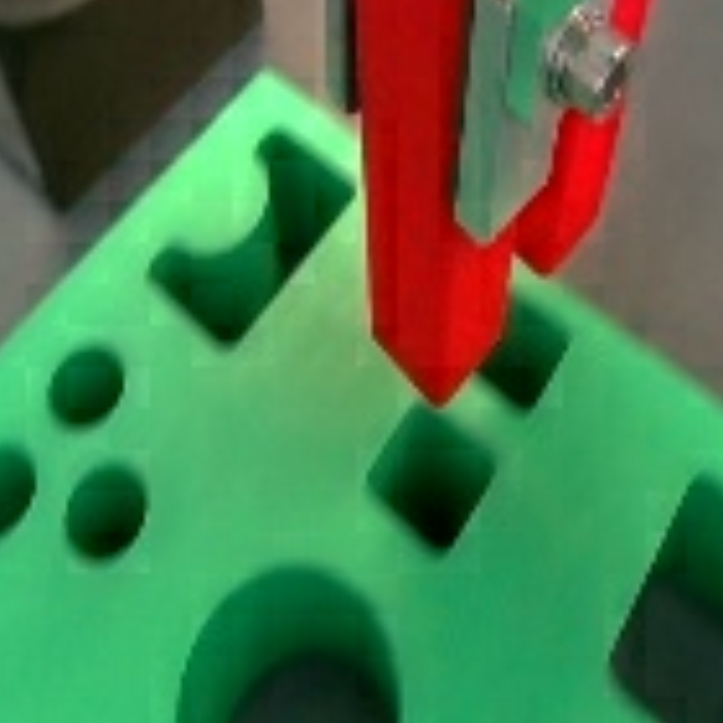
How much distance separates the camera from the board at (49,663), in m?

Somewhere near 0.201 m.

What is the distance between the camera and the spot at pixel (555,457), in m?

Maybe 0.217 m.

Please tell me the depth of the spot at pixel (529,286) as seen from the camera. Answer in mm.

Roughly 240 mm from the viewpoint.

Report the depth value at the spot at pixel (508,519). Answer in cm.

Close to 21.1 cm.

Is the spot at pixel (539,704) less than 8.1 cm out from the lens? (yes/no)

no

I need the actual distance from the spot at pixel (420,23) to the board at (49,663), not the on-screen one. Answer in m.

0.148 m or so.

